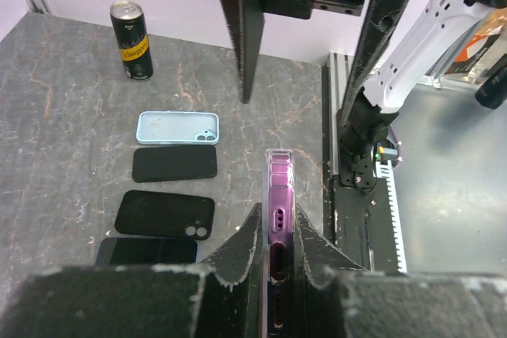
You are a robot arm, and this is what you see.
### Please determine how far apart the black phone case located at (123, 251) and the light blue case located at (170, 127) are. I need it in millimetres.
249 millimetres

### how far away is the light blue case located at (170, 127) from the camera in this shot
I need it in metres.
0.604 metres

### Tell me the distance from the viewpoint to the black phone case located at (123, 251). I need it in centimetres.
46.9 centimetres

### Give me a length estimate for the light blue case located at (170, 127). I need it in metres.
0.154 metres

